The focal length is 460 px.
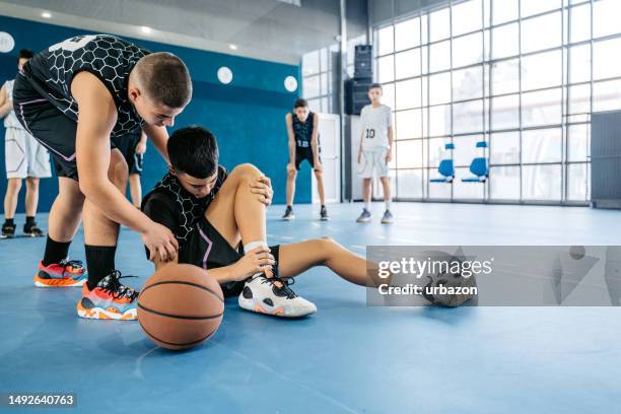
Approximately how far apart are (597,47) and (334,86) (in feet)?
17.8

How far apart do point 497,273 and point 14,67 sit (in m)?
7.52

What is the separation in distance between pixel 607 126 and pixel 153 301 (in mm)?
8033

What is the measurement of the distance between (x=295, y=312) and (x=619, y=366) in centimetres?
88

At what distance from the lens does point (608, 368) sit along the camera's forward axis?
3.44 feet

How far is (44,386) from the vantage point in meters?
1.02

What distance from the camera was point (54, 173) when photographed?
7.07 meters

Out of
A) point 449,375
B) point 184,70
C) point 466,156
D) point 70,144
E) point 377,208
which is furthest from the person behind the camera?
point 466,156

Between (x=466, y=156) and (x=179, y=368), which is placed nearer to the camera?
(x=179, y=368)

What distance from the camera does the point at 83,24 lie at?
291 inches

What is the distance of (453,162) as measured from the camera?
9.23 metres

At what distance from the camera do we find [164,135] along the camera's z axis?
1.85 metres

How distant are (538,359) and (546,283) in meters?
0.96

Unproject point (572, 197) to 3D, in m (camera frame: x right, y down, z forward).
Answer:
(4.88, -0.18, 8.54)

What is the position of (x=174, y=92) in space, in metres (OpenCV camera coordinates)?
(-0.38, -0.32, 1.27)

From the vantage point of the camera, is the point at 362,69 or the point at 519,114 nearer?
the point at 519,114

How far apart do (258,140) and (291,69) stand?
1.79 metres

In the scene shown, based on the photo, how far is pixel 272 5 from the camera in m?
9.52

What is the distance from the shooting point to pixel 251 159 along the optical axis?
9.21 meters

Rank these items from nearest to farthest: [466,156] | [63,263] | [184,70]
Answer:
[184,70] → [63,263] → [466,156]

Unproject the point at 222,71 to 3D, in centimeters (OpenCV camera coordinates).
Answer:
(-168, -259, 877)

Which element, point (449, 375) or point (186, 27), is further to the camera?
point (186, 27)

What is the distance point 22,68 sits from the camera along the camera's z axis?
1812 mm
